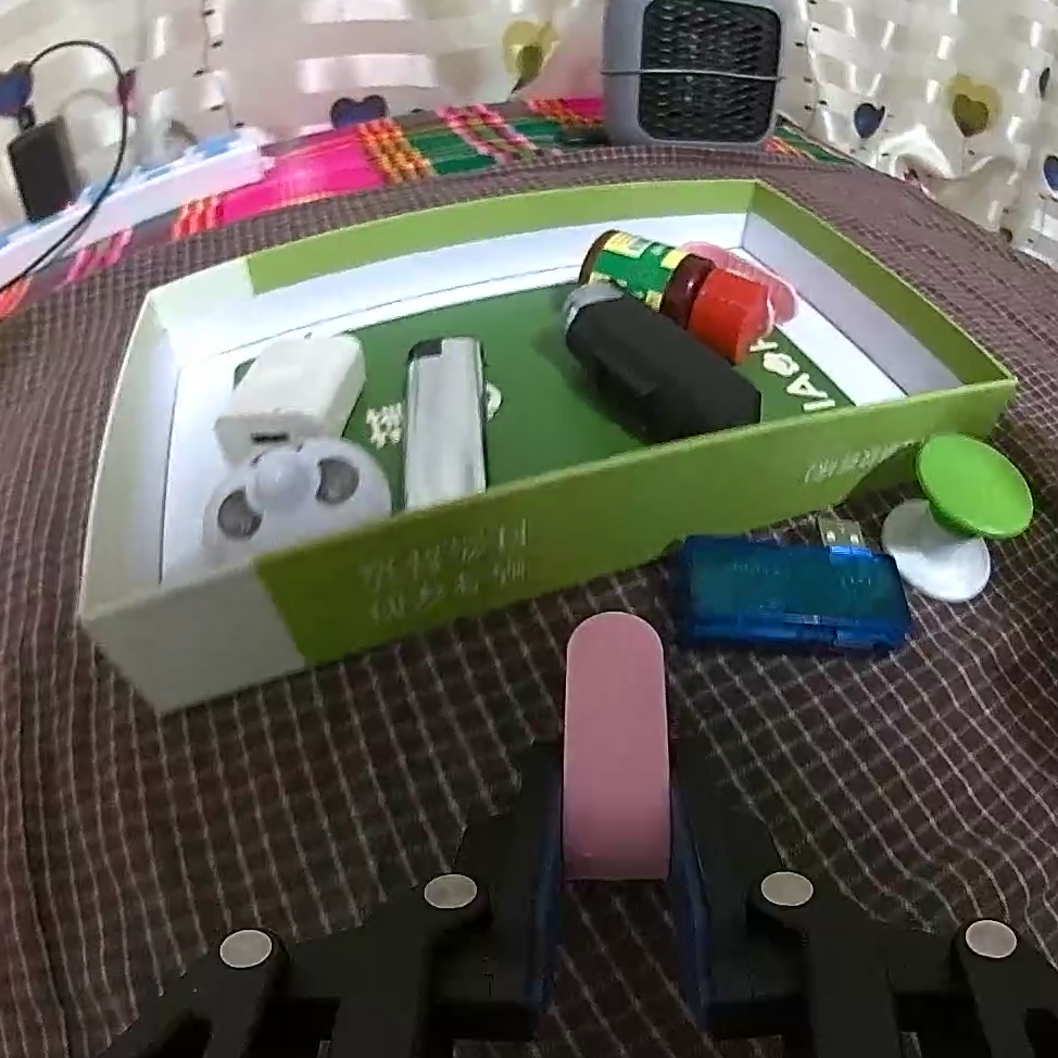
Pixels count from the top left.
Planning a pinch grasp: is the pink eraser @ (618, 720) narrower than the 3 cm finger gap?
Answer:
Yep
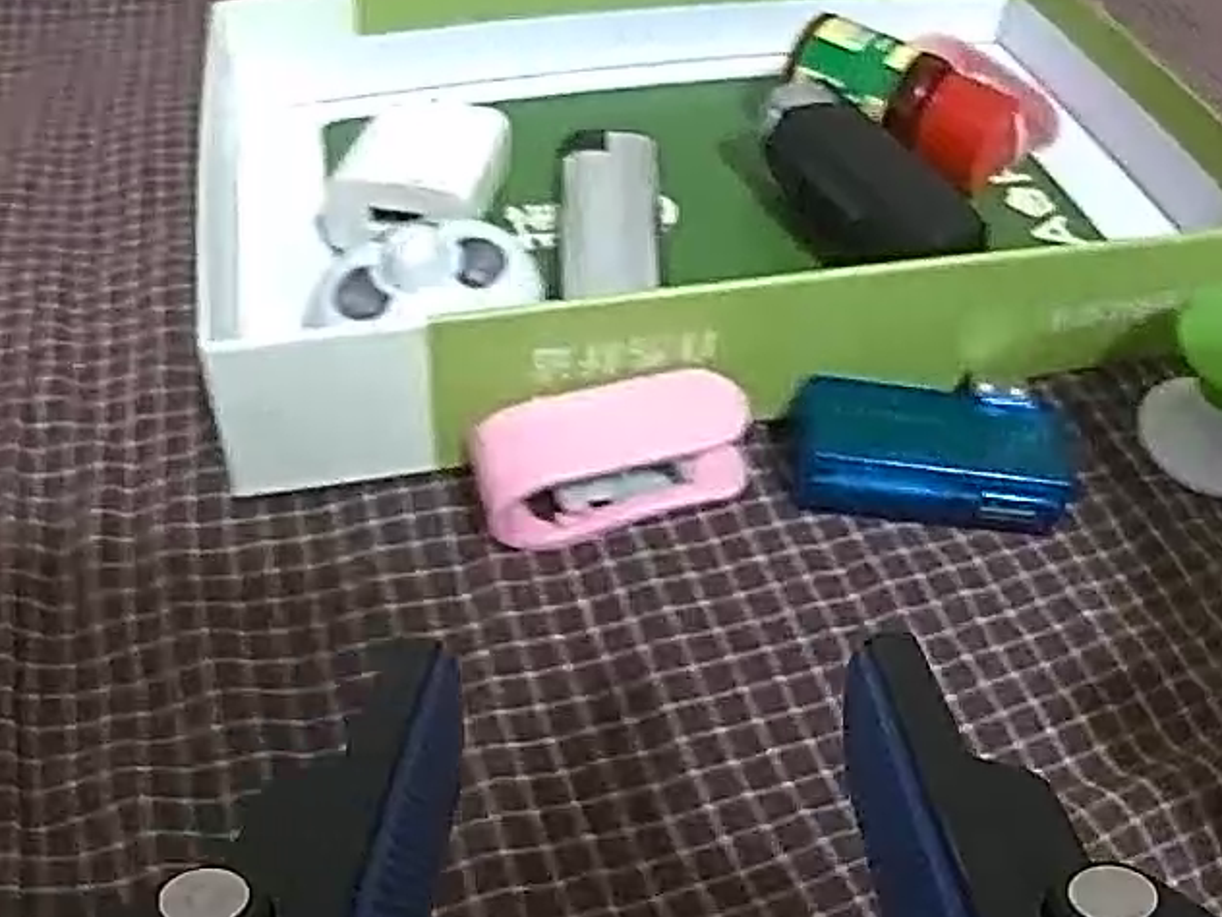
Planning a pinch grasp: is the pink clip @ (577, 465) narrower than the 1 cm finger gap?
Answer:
Nope
